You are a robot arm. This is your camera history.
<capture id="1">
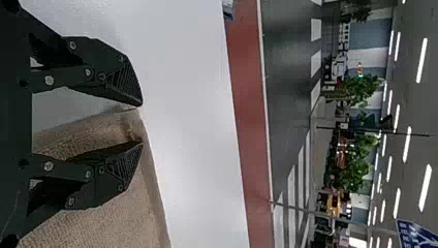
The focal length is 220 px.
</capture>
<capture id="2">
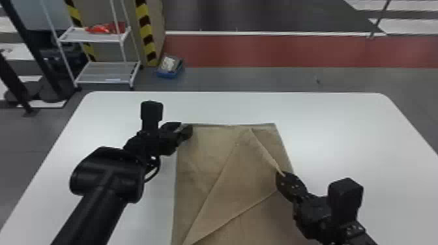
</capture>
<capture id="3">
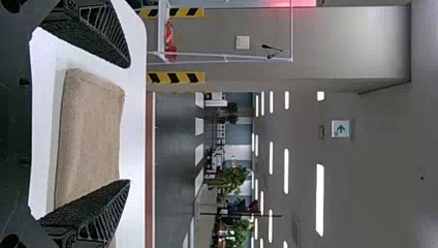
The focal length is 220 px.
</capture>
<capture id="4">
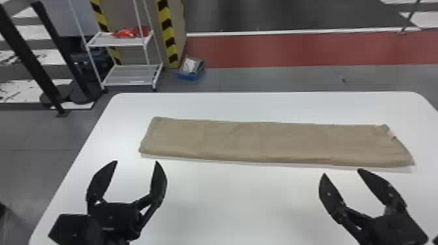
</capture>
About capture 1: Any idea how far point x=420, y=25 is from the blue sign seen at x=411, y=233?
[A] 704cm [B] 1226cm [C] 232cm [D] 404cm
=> [A] 704cm
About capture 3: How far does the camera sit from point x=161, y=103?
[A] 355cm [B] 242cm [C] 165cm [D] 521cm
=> [A] 355cm
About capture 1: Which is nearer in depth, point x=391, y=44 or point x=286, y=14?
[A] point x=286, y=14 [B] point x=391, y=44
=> [A] point x=286, y=14
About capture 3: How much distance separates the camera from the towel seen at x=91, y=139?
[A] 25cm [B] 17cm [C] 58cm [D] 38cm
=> [D] 38cm
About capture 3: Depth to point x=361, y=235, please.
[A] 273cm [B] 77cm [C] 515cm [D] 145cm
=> [A] 273cm
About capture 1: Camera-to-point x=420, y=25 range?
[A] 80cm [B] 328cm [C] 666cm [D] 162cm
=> [C] 666cm
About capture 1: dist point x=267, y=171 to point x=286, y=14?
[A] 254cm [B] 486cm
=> [A] 254cm
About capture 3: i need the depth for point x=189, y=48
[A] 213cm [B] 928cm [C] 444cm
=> [A] 213cm
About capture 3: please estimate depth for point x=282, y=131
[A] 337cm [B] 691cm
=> [B] 691cm
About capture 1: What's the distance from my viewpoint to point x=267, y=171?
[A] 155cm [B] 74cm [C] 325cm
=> [C] 325cm
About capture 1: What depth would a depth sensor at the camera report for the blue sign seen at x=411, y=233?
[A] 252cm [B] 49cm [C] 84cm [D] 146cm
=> [A] 252cm
